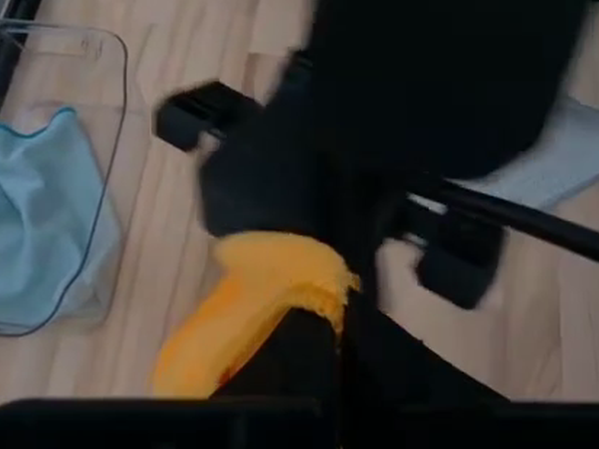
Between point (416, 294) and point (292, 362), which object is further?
point (416, 294)

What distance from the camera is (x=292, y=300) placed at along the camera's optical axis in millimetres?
100

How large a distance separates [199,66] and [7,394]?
368 millimetres

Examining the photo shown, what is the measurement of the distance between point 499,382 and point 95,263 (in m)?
0.365

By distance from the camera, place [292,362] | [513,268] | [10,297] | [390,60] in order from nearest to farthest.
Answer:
[292,362] < [390,60] < [10,297] < [513,268]

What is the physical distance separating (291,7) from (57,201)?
32.5cm

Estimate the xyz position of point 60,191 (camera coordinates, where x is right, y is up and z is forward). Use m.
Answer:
(-0.224, 0.031, 0.436)

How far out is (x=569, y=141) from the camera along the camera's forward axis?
466 mm

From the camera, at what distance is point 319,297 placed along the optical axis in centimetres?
9.7

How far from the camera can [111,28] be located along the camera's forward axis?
0.526 meters

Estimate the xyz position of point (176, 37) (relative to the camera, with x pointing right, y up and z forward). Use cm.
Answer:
(-13.6, 20.8, 52.1)

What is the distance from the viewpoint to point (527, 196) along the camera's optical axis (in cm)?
45.0

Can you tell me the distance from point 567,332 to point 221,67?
0.426m

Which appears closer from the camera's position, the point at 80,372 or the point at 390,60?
the point at 390,60

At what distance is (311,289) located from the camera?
0.100 metres

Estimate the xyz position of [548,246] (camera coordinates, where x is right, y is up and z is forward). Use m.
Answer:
(0.232, -0.020, 0.440)

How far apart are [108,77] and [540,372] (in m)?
0.514

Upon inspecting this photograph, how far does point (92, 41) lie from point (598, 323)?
58.6 centimetres

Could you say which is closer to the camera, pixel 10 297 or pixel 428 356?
pixel 428 356

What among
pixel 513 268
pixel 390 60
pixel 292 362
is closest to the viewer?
pixel 292 362

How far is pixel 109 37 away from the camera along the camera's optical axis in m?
0.522

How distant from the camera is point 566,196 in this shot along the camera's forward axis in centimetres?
45.5

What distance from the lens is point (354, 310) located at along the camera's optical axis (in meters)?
0.091
